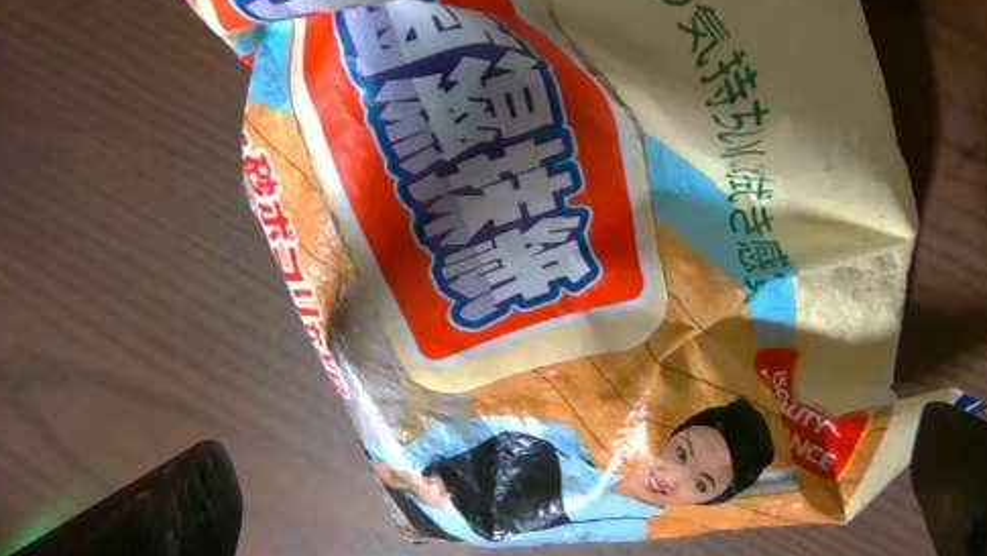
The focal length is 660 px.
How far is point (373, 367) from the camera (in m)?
0.11
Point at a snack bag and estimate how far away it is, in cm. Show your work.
Location: (576, 184)
Endpoints: (286, 276), (889, 112)
Size in the image = sqrt((889 - 286)**2 + (276 - 112)**2) = 625 px
Real size ~ 10.1 cm
Depth = focal length * real size / size in the image = 660 * 10.1 / 625 = 10.7 cm
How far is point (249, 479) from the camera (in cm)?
21.3
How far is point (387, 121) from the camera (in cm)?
9.4
